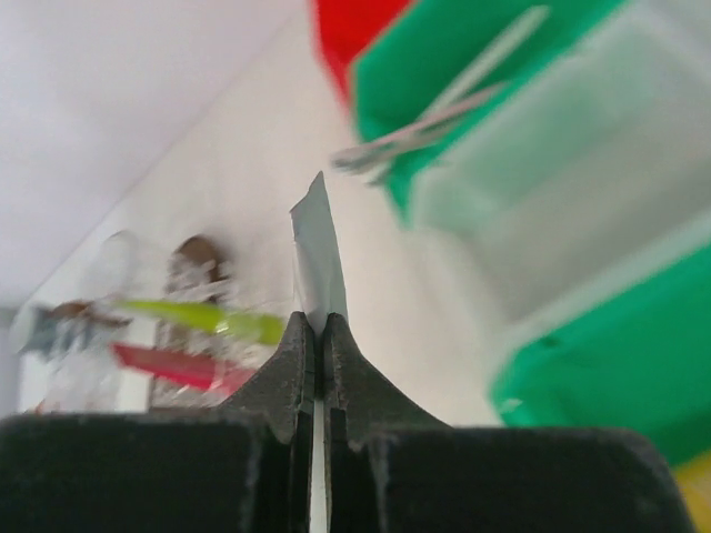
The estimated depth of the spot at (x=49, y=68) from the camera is 21.3 in.
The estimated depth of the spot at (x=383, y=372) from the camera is 14.4 in.
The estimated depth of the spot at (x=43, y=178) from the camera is 26.5 in.
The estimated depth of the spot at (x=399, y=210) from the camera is 13.8 in.
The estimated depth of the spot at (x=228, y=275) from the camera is 20.2 in.
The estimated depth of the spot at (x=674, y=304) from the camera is 10.3 in.
